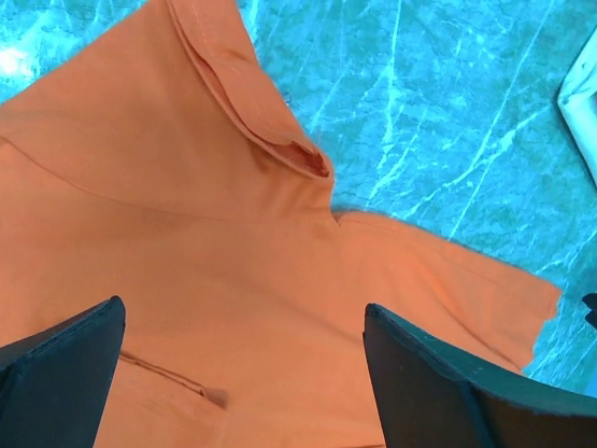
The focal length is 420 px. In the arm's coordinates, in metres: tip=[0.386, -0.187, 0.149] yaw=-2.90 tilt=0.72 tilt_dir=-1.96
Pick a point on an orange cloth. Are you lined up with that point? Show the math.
Orange cloth: pixel (154, 177)
Going straight down, the gripper lands at: (151, 227)
Offset right in the picture ≈ 0.004 m
Offset up in the picture ≈ 0.031 m
Picture right, in the arm's axes = (cos(yaw), sin(yaw)) = (cos(-2.90), sin(-2.90)) = (-0.971, -0.239)
Picture up, in the arm's axes = (-sin(yaw), cos(yaw)) = (0.239, -0.971)
Move = offset right × picture right + offset up × picture up = 0.004 × (-0.971, -0.239) + 0.031 × (0.239, -0.971) = (0.004, -0.031) m
Goal = tip + move = (0.386, -0.187) + (0.004, -0.031) = (0.390, -0.218) m
Distance to move = √(0.004² + (-0.031)²) = 0.031 m
Lined up (within 0.02 m)? 0.031 ≥ 0.02, so no
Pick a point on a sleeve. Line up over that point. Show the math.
Sleeve: pixel (477, 302)
Going straight down, the gripper lands at: (151, 227)
Offset right in the picture ≈ 0.330 m
Offset up in the picture ≈ -0.113 m
Picture right, in the arm's axes = (cos(yaw), sin(yaw)) = (cos(-2.90), sin(-2.90)) = (-0.971, -0.239)
Picture up, in the arm's axes = (-sin(yaw), cos(yaw)) = (0.239, -0.971)
Move = offset right × picture right + offset up × picture up = 0.330 × (-0.971, -0.239) + (-0.113) × (0.239, -0.971) = (-0.347, 0.031) m
Goal = tip + move = (0.386, -0.187) + (-0.347, 0.031) = (0.039, -0.156) m
Distance to move = √((-0.347)² + 0.031²) = 0.348 m
Lined up before the move (within 0.02 m)? 0.348 ≥ 0.02, so no
